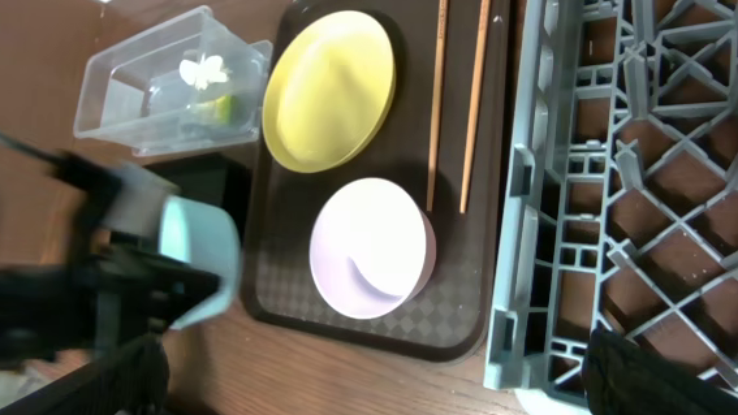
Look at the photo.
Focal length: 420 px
Prompt: how much farther is the spot at (120, 35) compared to the spot at (464, 256)
[centimetres] A rough figure will do. Write numbers in words.
Response: Fifty-one centimetres

Prompt: Straight-line distance, the spot at (410, 72) to the spot at (464, 256)? [centimetres] A rough figure will do. Write numbers in words.
Response: Nineteen centimetres

Prompt: which one is more distant the spot at (191, 68) or the spot at (410, 72)
Response: The spot at (191, 68)

Prompt: What is the distance between the camera and the spot at (137, 377)? [centimetres] A rough figure will do. Write numbers in words.
Response: Nine centimetres

